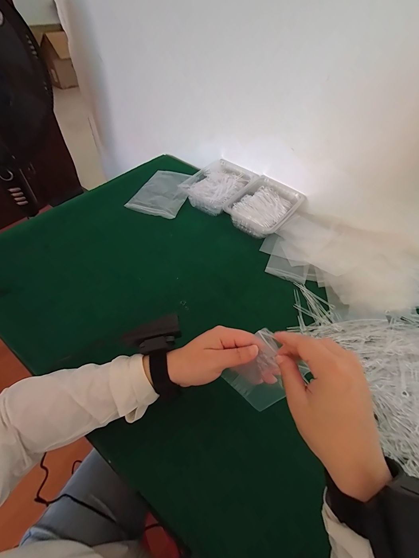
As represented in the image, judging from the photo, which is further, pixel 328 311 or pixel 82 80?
pixel 82 80

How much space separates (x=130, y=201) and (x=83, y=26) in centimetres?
51.7

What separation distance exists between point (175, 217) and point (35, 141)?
544 mm

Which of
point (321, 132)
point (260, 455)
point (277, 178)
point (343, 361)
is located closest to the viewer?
point (343, 361)

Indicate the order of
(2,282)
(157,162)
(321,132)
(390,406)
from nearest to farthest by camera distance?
(390,406)
(2,282)
(321,132)
(157,162)

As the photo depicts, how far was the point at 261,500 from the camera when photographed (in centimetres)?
37.5

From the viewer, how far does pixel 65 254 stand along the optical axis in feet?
1.635

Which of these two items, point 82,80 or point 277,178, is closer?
point 277,178

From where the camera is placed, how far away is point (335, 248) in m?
0.518

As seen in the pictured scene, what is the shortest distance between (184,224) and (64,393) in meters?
0.413

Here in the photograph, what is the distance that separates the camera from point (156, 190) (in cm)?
64.5

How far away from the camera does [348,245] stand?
51.2cm

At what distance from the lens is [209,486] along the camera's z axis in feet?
1.337

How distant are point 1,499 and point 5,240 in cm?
44.7

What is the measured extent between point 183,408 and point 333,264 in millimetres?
403

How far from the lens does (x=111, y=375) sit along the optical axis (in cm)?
29.6

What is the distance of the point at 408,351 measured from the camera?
38.4cm

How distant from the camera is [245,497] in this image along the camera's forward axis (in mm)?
387

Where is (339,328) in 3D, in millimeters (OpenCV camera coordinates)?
(220, 83, 422)

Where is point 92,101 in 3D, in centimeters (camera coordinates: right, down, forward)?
(-37.9, -57.3, 80.4)

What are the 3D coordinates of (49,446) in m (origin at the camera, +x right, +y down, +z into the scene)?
(-0.187, 0.196, 0.290)

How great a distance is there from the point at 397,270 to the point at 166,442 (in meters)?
0.519

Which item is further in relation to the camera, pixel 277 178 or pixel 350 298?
pixel 277 178
